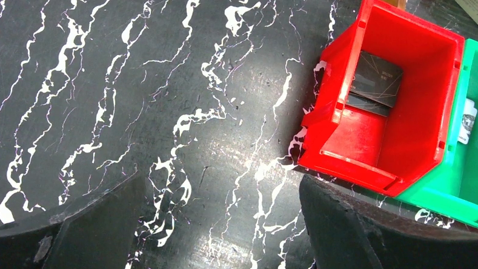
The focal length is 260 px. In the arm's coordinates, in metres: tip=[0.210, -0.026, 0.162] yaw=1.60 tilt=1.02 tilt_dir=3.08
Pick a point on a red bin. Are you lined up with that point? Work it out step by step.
Red bin: pixel (377, 151)
Going straight down, the gripper lands at: (202, 181)
Gap right in the image ≈ 0.218 m
Gap up in the image ≈ 0.038 m
Image right, in the arm's axes = (cos(yaw), sin(yaw)) = (cos(1.60), sin(1.60)) = (-0.029, 1.000)
Image up, in the arm's axes = (-sin(yaw), cos(yaw)) = (-1.000, -0.029)
Move = gap right · image right + gap up · image up = 0.218 · (-0.029, 1.000) + 0.038 · (-1.000, -0.029) = (-0.044, 0.217) m
Goal = tip + move = (0.210, -0.026) + (-0.044, 0.217) = (0.166, 0.191) m
Length of the move = √((-0.044)² + 0.217²) = 0.221 m
Lined up (within 0.02 m)? 0.221 ≥ 0.02, so no
